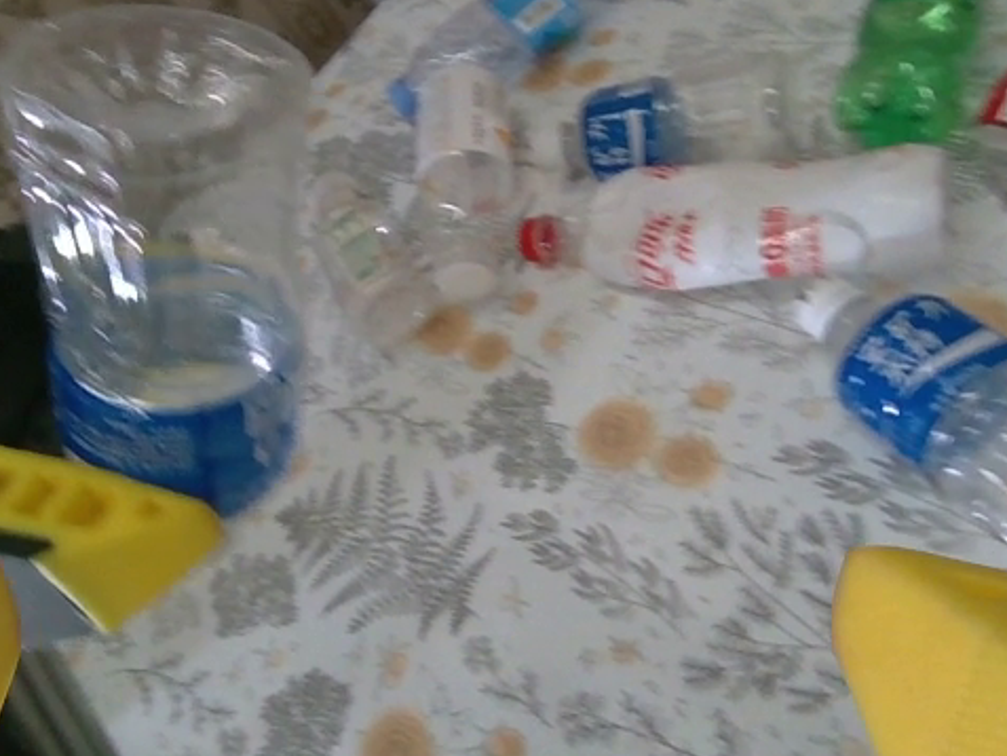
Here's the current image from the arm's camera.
<question>Measure the white bottle seen at (x=701, y=227) for me, longest side. (Unit: cm)</question>
<answer>23 cm.</answer>
<question>What's the range from the camera to the red cap seen at (x=539, y=237)? (Unit: cm)</question>
<answer>52 cm.</answer>
<question>How far is the white bottle seen at (x=701, y=227) from where the picture was taken? (Unit: cm)</question>
<answer>44 cm.</answer>
<question>Compute the norm of the vector from the red cap seen at (x=539, y=237) to the green bottle seen at (x=900, y=96). (Unit: cm)</question>
<answer>21 cm.</answer>
